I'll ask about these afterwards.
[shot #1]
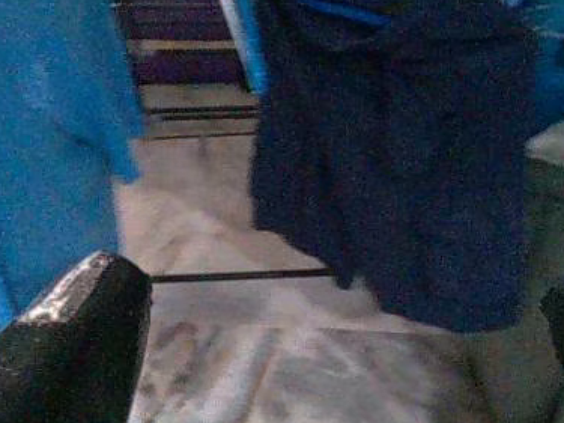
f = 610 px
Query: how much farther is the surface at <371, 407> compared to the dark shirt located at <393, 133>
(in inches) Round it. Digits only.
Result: 14
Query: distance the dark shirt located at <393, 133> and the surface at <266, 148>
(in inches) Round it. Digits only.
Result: 8
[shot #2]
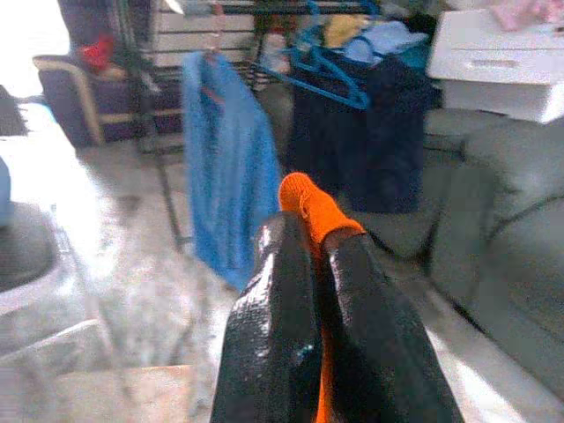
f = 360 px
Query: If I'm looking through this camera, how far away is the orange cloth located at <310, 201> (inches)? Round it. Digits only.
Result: 4
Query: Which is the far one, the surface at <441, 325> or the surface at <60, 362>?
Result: surface at <441, 325>
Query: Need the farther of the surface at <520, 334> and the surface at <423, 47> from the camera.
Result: surface at <423, 47>
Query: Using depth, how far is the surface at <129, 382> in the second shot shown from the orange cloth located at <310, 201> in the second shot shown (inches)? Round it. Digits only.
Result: 38
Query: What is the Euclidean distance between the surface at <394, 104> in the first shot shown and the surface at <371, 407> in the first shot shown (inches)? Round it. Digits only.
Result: 22
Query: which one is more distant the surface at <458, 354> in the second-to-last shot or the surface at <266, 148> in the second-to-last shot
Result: surface at <458, 354> in the second-to-last shot
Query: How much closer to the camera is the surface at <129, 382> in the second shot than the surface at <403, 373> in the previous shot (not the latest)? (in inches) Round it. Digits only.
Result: 6
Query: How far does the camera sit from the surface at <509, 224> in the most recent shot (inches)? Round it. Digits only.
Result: 34
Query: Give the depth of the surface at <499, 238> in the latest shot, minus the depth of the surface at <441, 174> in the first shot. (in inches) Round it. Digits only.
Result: 10
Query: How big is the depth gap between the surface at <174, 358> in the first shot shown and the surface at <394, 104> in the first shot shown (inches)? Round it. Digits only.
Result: 18
